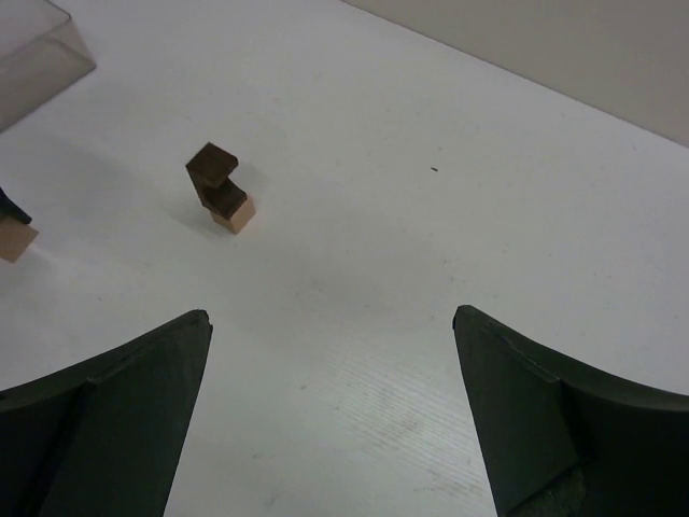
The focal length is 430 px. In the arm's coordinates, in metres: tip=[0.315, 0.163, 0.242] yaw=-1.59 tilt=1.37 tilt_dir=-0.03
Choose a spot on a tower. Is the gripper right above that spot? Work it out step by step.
Tower: at (223, 194)
Going straight down, the gripper lands at: (322, 416)
Error right in the picture: about -0.089 m
Error up in the picture: about 0.171 m
Picture right, in the arm's axes = (cos(yaw), sin(yaw)) = (cos(-1.59), sin(-1.59)) = (-0.019, -1.000)
Picture up, in the arm's axes = (-sin(yaw), cos(yaw)) = (1.000, -0.019)
Move = error right * picture right + error up * picture up = -0.089 * (-0.019, -1.000) + 0.171 * (1.000, -0.019) = (0.173, 0.086) m
New position = tip + move = (0.315, 0.163) + (0.173, 0.086) = (0.488, 0.249) m
Distance to move = sqrt(0.173^2 + 0.086^2) = 0.193 m
Lined up (within 0.02 m)? 0.193 >= 0.02, so no
